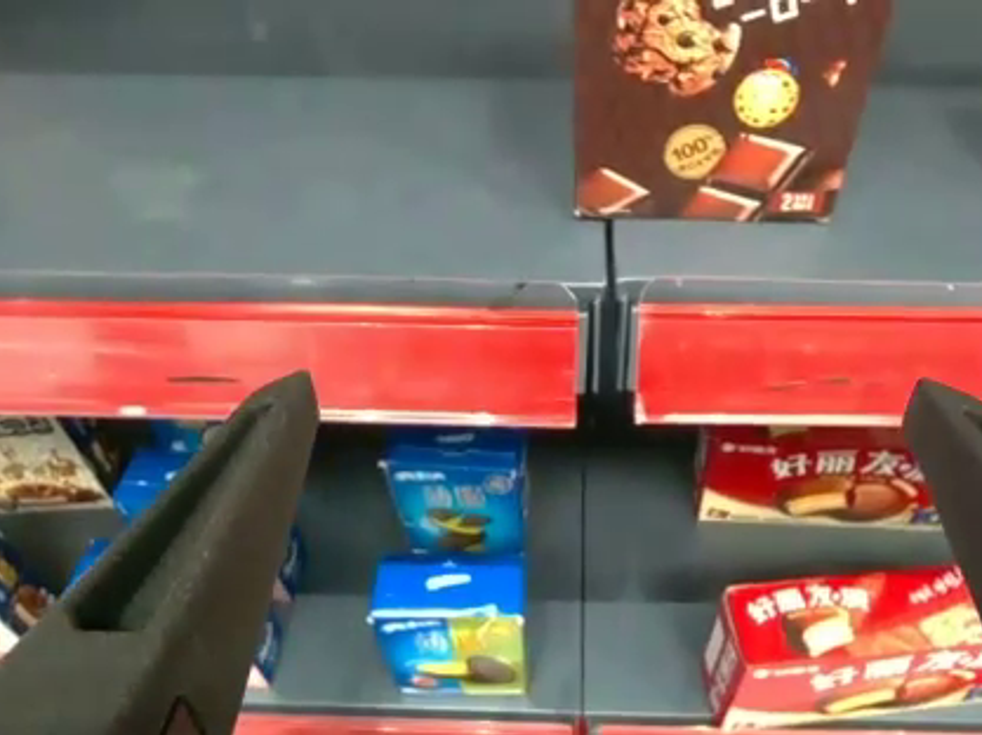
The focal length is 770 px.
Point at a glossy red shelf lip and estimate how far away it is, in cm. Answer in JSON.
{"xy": [761, 363], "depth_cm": 24.8}
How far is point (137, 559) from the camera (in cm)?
8.4
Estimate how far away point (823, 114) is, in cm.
23.2
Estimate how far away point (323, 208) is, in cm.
27.4
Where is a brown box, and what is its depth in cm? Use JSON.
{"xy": [719, 81], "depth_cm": 22.4}
